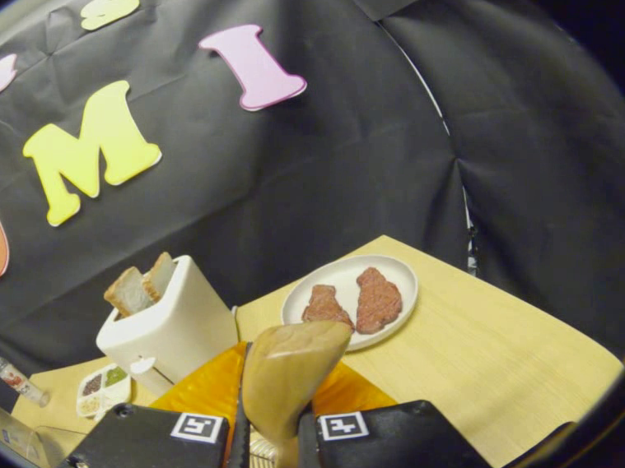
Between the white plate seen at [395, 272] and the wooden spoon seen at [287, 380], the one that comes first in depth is the wooden spoon.
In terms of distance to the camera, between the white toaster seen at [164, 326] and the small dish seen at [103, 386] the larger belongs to the small dish.
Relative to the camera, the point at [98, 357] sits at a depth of 19.0 inches.
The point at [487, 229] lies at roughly 27.1 inches from the camera.
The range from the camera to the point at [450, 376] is 8.1 inches.
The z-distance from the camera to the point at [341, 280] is 16.7 inches.
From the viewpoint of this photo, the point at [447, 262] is 30.3 inches away.
